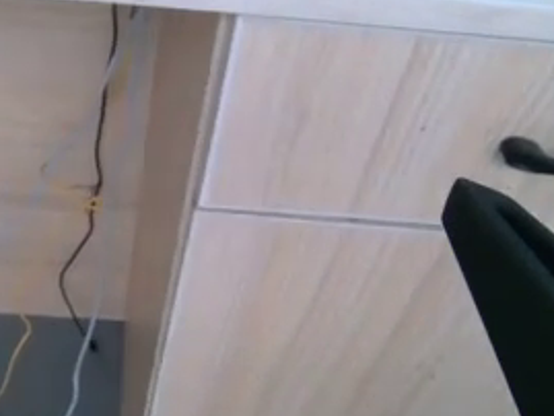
Relative to the camera, the spot at pixel (281, 157) sits at a depth of 15.3 inches.
From the viewpoint of this photo, the spot at pixel (244, 161) is 15.3 inches away.
The estimated depth of the spot at pixel (29, 404) from the camera is 45.4 inches.
The camera sees the spot at pixel (89, 272) at a depth of 47.0 inches.
The direct distance between the floor at (25, 402) and the spot at pixel (29, 404) works out to 0.3 inches.
The camera sees the floor at (25, 402) at a depth of 45.5 inches.
By my estimate, the spot at pixel (309, 66) is 13.7 inches from the camera.
Checking the spot at pixel (112, 344) against the spot at pixel (301, 382), the farther from the camera turns out to be the spot at pixel (112, 344).
